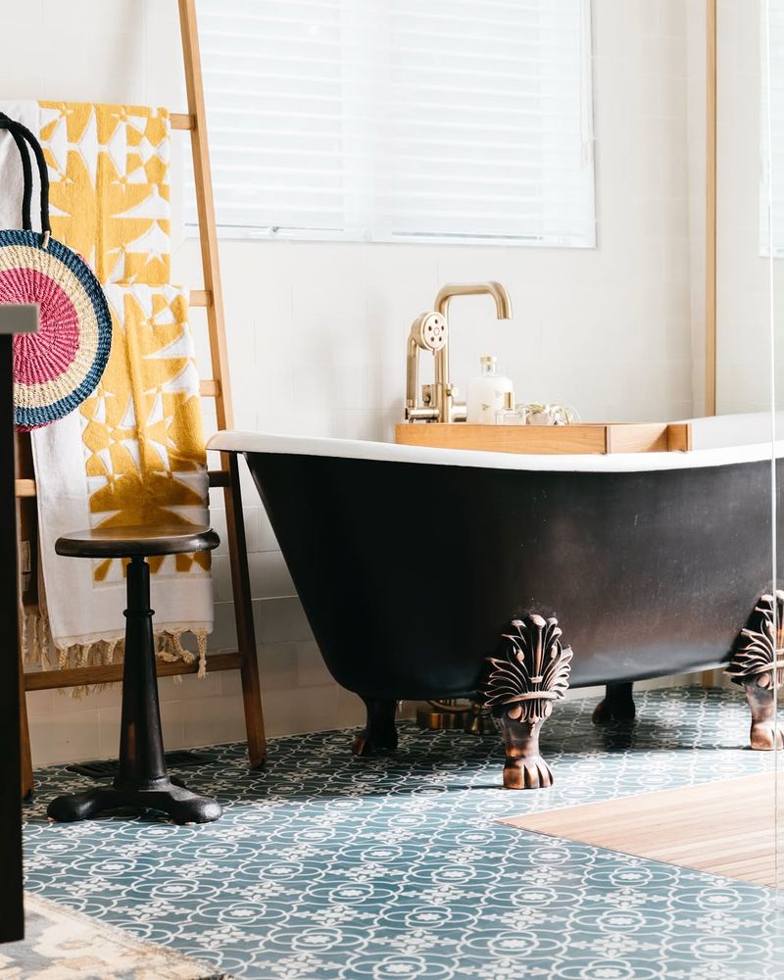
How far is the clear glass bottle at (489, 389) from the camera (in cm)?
393.2
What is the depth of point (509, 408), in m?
3.887
